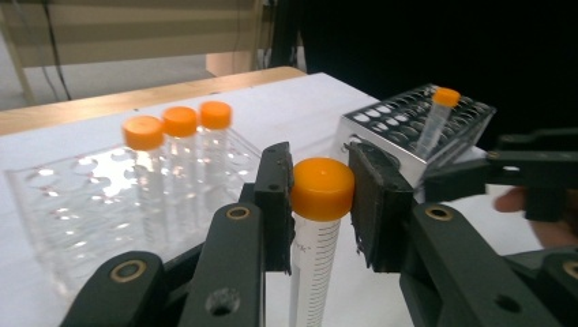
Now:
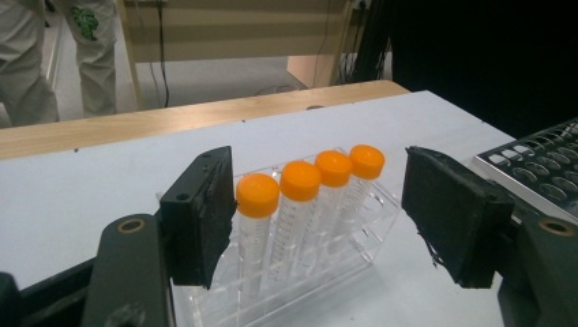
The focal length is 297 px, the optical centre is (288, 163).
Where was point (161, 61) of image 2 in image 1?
[56, 65]
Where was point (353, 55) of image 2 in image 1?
[268, 50]
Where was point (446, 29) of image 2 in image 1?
[345, 21]
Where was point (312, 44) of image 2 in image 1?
[227, 41]
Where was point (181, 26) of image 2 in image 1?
[76, 25]
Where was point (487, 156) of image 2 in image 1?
[352, 115]
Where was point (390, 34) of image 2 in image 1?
[299, 27]
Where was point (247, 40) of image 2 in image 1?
[156, 38]
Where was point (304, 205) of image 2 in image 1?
[151, 154]
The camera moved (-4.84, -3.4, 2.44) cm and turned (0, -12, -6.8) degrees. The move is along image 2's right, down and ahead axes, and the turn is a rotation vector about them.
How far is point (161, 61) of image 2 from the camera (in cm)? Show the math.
Same point in image 1: (56, 65)
Lens distortion: small
Without the rotation = (56, 65) rotated by (0, 12, 6.8) degrees = (154, 57)
Parallax in x = 154 - 161 = -7 px, too small to triangulate
Depth by eye ≈ 137.8 cm
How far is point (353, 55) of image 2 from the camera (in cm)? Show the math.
Same point in image 1: (268, 50)
Lens distortion: small
Without the rotation = (268, 50) rotated by (0, 12, 6.8) degrees = (344, 51)
Parallax in x = 344 - 353 = -9 px, too small to triangulate
Depth by eye ≈ 184.8 cm
